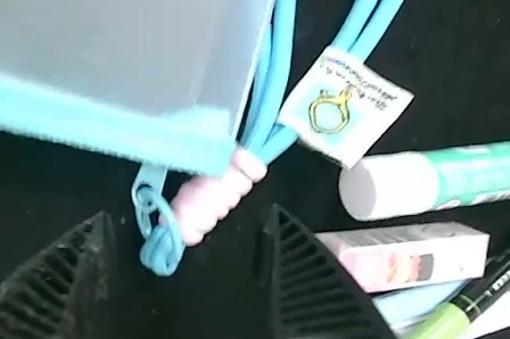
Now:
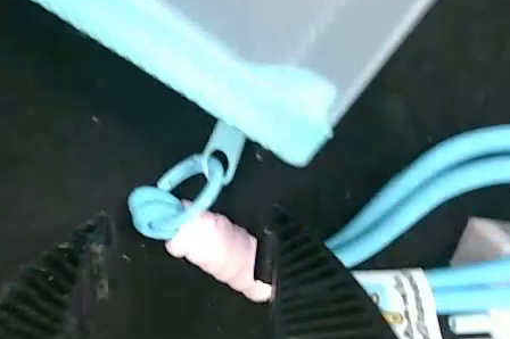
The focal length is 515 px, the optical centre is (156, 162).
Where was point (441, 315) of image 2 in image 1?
hidden
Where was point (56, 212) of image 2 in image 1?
out of view
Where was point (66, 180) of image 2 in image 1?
out of view
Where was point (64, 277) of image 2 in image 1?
on the gripper
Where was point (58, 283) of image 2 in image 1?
on the gripper
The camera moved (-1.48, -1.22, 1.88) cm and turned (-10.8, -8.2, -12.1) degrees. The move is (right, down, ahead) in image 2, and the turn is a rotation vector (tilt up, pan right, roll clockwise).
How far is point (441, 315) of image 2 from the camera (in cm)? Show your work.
In image 1: hidden, so can't triangulate
Estimated depth: about 15.9 cm
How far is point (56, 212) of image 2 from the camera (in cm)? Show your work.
In image 1: out of view, so can't triangulate
Estimated depth: about 14.2 cm
